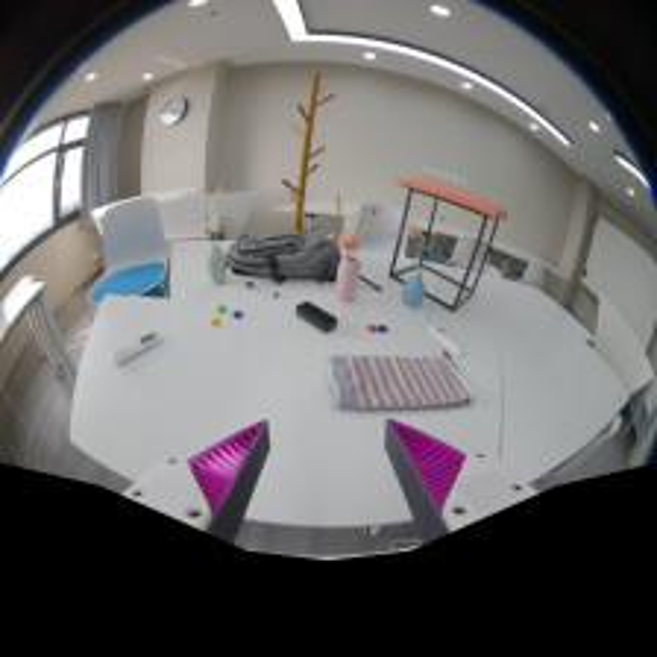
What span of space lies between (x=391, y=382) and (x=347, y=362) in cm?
12.3

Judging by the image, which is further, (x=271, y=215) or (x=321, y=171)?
(x=271, y=215)

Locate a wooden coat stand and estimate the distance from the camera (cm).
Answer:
[306, 148], 116.7 cm

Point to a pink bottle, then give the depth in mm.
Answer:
(350, 277), 846 mm

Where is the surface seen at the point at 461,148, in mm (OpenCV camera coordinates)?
(1595, -2154, 2173)

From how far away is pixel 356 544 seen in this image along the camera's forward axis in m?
0.948

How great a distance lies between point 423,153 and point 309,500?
321.5 centimetres

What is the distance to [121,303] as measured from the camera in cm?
72.7

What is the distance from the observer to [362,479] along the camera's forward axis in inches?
15.65

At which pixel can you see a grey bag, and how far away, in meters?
(274, 259), 0.926 meters

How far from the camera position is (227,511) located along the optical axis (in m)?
0.074

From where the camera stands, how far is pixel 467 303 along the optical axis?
1.050m

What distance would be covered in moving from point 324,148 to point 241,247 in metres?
0.853

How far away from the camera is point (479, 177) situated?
236.4 cm

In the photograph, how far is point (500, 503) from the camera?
2.25 inches

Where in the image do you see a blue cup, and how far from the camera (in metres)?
(412,288), 0.901 metres

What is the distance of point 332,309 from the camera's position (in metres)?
0.851

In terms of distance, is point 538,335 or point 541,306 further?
point 541,306

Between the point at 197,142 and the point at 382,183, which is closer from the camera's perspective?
the point at 197,142

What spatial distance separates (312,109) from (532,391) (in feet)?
5.351

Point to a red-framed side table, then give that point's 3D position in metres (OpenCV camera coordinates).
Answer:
(453, 192), at (0.438, -0.478, 0.735)

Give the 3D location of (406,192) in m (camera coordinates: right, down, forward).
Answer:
(0.910, -1.597, 2.631)

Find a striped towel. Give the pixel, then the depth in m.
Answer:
(397, 379), 0.599 m
